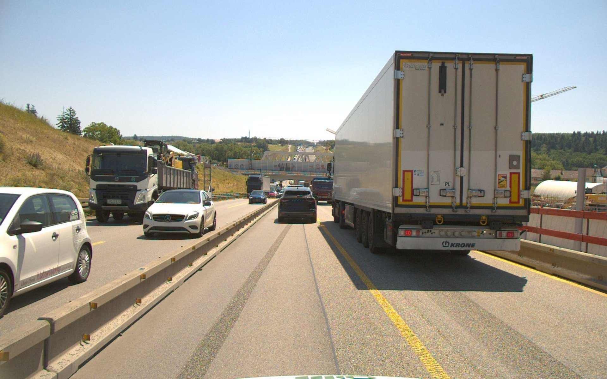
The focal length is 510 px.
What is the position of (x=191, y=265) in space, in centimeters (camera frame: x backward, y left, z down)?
(-896, 205, 132)

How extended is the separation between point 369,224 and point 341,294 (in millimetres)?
6564

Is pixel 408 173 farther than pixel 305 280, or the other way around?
pixel 408 173

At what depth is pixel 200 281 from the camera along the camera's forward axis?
8278mm

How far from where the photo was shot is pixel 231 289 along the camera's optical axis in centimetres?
771

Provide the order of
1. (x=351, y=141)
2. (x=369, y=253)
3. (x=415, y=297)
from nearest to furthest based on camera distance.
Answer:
(x=415, y=297), (x=369, y=253), (x=351, y=141)

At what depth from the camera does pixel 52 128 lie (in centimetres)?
4660

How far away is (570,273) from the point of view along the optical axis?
9198mm

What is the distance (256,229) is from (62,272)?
1218 centimetres

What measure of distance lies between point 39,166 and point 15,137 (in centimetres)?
471

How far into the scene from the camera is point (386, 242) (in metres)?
11.5

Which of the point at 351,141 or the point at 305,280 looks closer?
the point at 305,280

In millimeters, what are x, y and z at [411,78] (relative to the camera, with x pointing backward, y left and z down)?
(-9104, -1836, -1835)

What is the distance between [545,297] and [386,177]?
13.1 ft

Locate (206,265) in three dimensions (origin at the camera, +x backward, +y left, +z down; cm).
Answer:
(-1006, 200, 149)

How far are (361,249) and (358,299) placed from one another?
19.6ft

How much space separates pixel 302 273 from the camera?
9.22 m

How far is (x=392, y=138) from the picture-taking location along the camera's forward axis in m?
9.89

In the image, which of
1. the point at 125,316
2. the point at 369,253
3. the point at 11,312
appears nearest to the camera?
the point at 125,316

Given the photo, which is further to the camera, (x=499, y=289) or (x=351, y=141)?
(x=351, y=141)

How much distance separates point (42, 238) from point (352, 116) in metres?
11.5

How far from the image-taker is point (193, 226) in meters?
15.9

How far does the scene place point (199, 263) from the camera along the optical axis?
9505 mm
